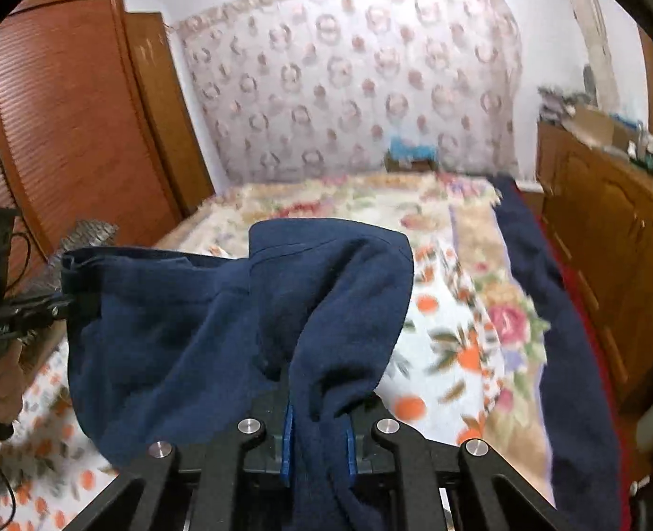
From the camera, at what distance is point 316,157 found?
2.00m

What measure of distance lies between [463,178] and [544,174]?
83.5 cm

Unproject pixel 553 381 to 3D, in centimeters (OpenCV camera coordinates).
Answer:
(45.4, 21.2, 41.6)

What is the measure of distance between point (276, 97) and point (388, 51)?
0.82 m

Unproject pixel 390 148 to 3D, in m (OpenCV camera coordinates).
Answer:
(0.423, -0.777, 1.798)

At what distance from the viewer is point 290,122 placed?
6.172ft

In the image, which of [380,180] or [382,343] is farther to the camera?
[380,180]

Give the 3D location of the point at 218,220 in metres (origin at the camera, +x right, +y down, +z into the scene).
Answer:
(-0.464, -0.201, 1.194)

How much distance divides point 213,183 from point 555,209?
7.755 ft

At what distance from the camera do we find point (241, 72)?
1.69 m

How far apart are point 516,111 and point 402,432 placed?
7.018 feet

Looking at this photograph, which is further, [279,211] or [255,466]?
[279,211]

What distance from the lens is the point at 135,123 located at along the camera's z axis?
1019 mm

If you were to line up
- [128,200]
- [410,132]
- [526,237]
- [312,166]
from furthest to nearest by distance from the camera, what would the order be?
[312,166]
[410,132]
[128,200]
[526,237]

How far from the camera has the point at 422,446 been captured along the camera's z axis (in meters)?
0.07

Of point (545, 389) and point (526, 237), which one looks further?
point (526, 237)

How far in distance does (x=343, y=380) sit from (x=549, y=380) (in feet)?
1.89

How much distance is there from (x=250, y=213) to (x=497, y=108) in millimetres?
1663

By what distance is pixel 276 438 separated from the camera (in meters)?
0.07

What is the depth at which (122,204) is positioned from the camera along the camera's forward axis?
3.320 ft

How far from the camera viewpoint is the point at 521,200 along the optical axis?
1.06 meters

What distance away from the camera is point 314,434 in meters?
0.08

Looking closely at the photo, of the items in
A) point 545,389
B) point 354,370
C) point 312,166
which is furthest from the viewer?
point 312,166
